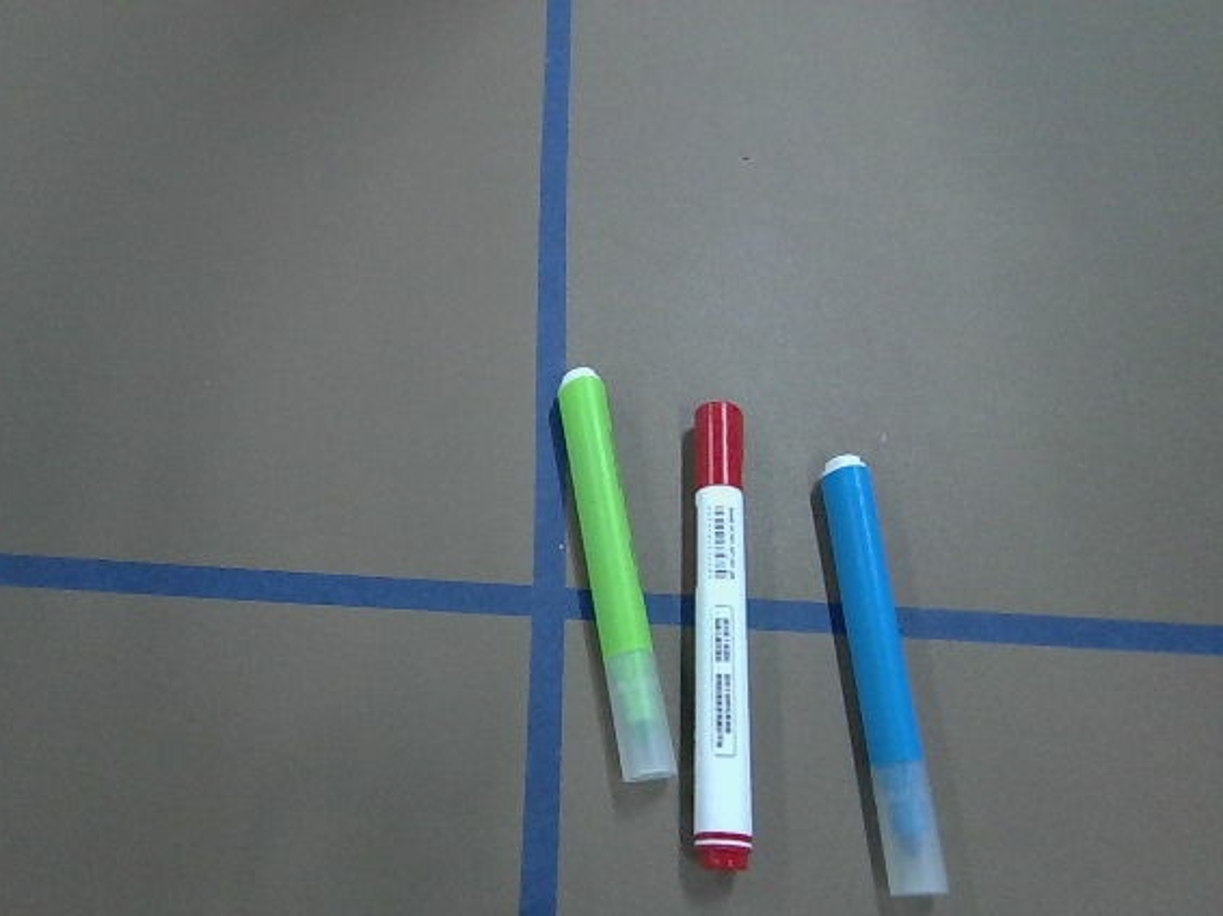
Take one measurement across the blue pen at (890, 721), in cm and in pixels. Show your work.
Physical size ≈ 13.1 cm
Edges: (845, 454), (920, 895)
Size in the image = √((920 - 845)² + (895 - 454)²) = 447 px
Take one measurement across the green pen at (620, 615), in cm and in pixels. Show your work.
Physical size ≈ 13.1 cm
Edges: (576, 370), (650, 778)
Size in the image = √((650 - 576)² + (778 - 370)²) = 415 px
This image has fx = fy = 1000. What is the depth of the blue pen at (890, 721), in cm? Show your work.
Depth = focal length × physical size / size in the image = 1000 × 13.1 / 447 = 29.3 cm
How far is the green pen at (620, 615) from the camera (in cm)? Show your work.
Depth = focal length × physical size / size in the image = 1000 × 13.1 / 415 = 31.6 cm
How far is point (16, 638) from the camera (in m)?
0.290
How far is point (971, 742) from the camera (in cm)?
29.6
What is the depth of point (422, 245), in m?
0.358
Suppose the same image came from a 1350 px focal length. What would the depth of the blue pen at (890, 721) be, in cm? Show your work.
Depth = focal length × physical size / size in the image = 1350 × 13.1 / 447 = 39.6 cm
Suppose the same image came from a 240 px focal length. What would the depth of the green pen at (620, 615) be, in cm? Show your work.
Depth = focal length × physical size / size in the image = 240 × 13.1 / 415 = 7.6 cm
